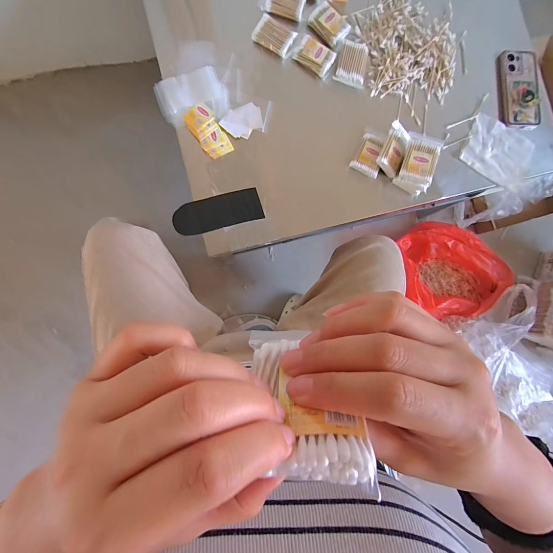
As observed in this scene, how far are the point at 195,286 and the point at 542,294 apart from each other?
1140 millimetres

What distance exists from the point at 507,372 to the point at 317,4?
106.2 cm

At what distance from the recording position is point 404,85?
59.9 centimetres

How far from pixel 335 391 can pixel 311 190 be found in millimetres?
525

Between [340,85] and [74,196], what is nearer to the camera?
[340,85]

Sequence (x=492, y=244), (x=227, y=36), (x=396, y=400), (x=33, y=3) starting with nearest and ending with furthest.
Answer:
(x=396, y=400), (x=227, y=36), (x=33, y=3), (x=492, y=244)

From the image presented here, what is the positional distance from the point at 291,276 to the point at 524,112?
2.317 ft

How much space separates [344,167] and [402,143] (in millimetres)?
111

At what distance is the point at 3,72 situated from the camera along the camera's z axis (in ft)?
2.96

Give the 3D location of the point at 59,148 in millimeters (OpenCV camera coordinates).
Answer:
(-751, -442, 1004)

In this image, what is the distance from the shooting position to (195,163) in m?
0.56

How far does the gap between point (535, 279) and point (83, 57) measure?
168.8 cm

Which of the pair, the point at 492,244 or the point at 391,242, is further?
the point at 492,244

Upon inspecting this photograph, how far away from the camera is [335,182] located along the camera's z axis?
607 millimetres

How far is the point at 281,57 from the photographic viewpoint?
57.9 centimetres

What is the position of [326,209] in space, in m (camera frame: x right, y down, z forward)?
(0.101, -0.137, 0.606)

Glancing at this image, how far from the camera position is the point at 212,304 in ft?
3.19

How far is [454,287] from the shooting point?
103.4cm

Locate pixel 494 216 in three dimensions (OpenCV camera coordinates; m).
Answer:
(0.717, -0.199, 0.992)

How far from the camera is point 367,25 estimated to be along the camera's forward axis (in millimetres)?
598

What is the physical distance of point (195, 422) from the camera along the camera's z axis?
9.6cm

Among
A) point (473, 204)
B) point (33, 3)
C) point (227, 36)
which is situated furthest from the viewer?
point (473, 204)

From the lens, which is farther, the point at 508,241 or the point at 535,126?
the point at 508,241
